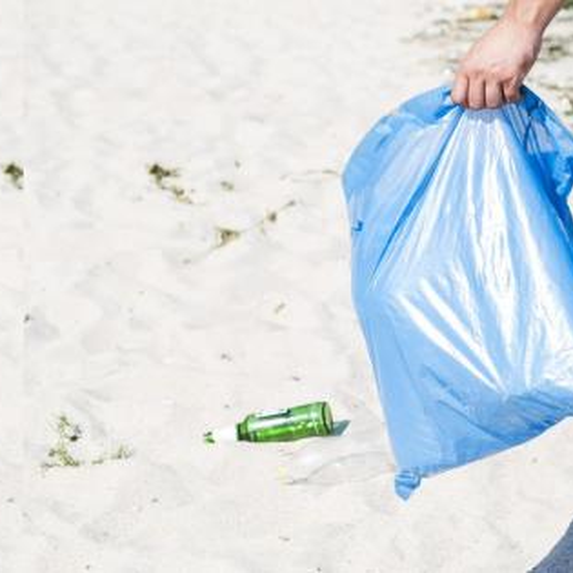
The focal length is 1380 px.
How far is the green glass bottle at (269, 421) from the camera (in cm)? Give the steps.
Endpoints: (203, 435), (333, 417)
Actual span ≈ 29.5 cm
Apparent span = √((333 − 203)² + (435 − 417)²) = 131 px
Distance = focal length × actual span / apparent span = 1380 × 29.5 / 131 = 310.8 cm
